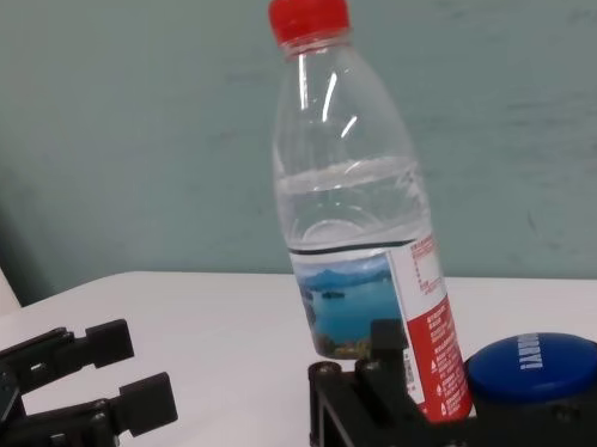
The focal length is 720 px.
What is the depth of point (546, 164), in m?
0.55
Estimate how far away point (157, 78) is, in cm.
81.4
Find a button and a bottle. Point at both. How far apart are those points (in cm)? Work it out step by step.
Button: at (543, 367), depth ≈ 34.5 cm
Bottle: at (352, 203), depth ≈ 27.8 cm
Gap across the image ≈ 11.7 cm
Depth gap = 34.5 − 27.8 = 6.7 cm
Distance = √(gap across the image² + depth gap²) = √(11.7² + 6.7²) = 13.5 cm
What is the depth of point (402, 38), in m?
0.60
